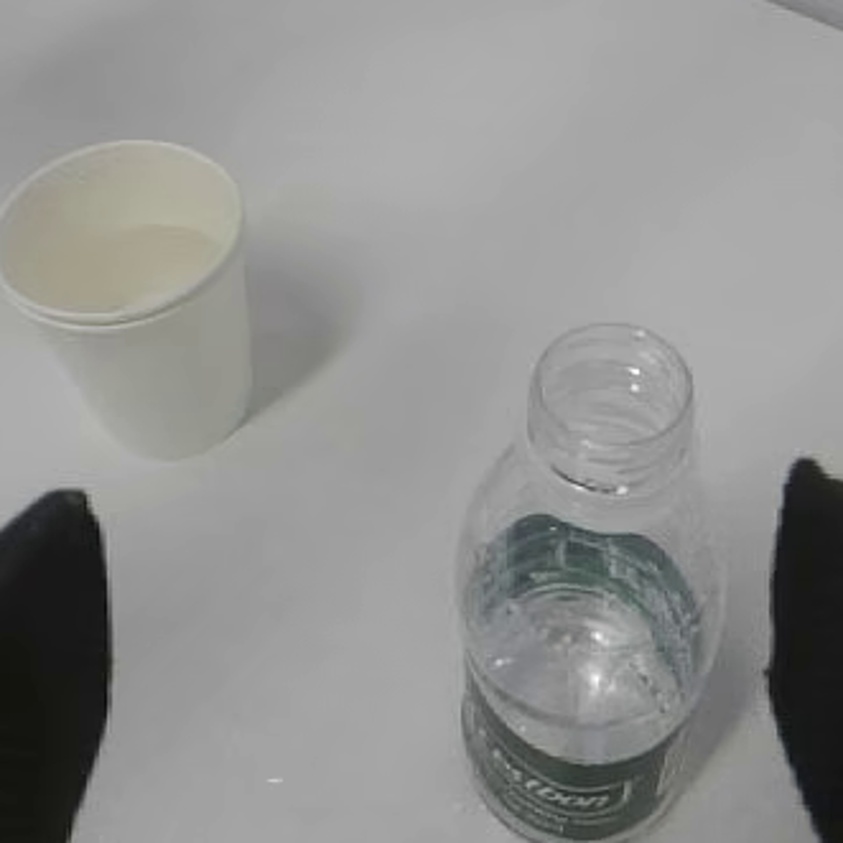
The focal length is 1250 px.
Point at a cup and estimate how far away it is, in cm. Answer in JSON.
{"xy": [120, 238], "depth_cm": 41.1}
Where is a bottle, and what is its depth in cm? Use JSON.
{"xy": [589, 576], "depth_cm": 25.0}
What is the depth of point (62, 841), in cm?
10.8
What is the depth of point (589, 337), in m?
0.231
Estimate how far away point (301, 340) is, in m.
0.461
